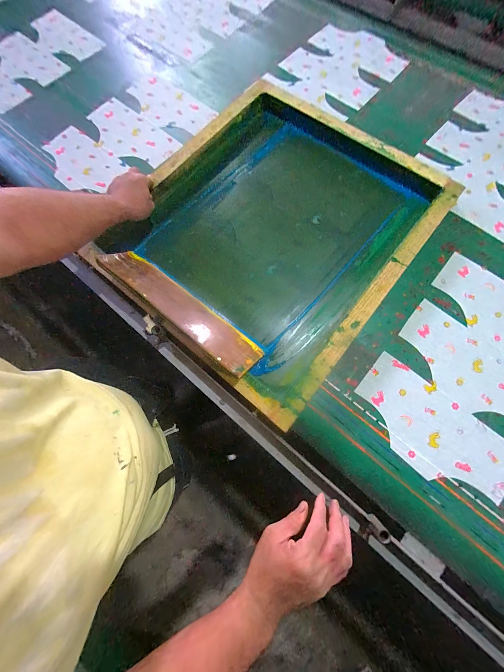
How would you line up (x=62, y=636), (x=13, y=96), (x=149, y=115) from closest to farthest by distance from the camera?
(x=62, y=636)
(x=149, y=115)
(x=13, y=96)

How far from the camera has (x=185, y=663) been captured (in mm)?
280

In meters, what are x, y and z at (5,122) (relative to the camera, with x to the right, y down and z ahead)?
(-0.774, -0.671, 0.790)

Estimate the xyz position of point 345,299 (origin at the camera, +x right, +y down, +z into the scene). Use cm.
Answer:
(21.2, -8.4, 57.1)

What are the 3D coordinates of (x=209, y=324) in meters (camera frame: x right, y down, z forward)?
(-0.088, -0.024, 0.516)

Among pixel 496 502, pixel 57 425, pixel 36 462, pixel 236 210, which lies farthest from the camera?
pixel 236 210

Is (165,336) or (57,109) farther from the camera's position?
(57,109)

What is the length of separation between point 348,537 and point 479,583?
0.996 ft

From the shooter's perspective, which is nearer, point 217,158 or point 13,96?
point 217,158

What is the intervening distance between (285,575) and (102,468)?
0.256m

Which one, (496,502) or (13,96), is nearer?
(496,502)

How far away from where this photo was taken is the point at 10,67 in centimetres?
84.9

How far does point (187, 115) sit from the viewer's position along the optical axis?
0.779m

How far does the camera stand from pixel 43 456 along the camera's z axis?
25.5 centimetres

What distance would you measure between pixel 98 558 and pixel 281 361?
1.297 feet

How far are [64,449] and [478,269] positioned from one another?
85.2 cm

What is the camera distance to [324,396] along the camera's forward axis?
51.6 centimetres

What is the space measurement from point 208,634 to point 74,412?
0.307 metres

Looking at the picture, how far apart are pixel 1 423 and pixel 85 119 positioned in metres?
0.983

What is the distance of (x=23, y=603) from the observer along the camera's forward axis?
0.184 meters

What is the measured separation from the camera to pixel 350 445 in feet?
1.632

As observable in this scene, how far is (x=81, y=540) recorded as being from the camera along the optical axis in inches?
9.64

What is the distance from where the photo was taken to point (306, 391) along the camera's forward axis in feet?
1.564
